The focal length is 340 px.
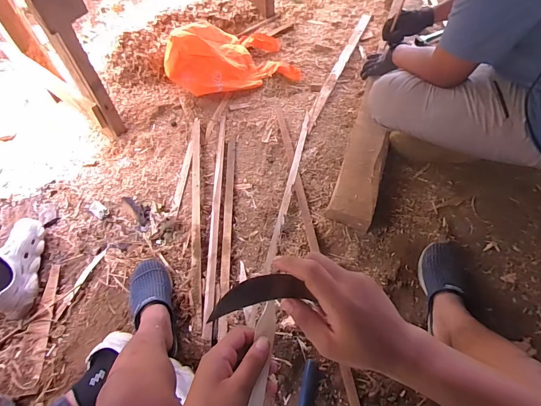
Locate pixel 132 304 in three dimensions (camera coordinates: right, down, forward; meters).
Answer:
(-0.357, 0.262, 0.861)

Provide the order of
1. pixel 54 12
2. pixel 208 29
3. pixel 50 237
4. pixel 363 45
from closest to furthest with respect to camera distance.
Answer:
pixel 54 12 → pixel 50 237 → pixel 208 29 → pixel 363 45

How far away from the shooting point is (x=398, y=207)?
1.004m

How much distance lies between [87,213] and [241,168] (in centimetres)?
51.2

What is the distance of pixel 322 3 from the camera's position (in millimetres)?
1654

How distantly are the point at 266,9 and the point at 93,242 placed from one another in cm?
123.3

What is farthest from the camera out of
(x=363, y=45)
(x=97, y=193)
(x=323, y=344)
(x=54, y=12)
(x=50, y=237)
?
(x=363, y=45)

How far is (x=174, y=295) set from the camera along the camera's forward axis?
866mm

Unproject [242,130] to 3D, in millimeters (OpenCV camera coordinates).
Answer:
(-102, -258, 1213)

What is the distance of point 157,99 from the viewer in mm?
1274

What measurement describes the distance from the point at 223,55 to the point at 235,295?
1182mm

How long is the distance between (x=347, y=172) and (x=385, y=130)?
0.201 m

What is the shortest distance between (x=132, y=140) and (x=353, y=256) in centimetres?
85.7

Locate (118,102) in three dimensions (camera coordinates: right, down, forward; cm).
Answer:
(-56.8, -37.6, 125.7)

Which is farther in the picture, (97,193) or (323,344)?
(97,193)

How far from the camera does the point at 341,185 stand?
98.0 cm

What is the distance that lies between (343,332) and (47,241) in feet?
3.278

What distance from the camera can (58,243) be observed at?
0.997 meters

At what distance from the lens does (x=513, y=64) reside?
796mm

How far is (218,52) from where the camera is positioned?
4.134 feet

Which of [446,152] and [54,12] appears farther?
[446,152]

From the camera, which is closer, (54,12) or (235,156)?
(54,12)

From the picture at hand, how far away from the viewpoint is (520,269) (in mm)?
891
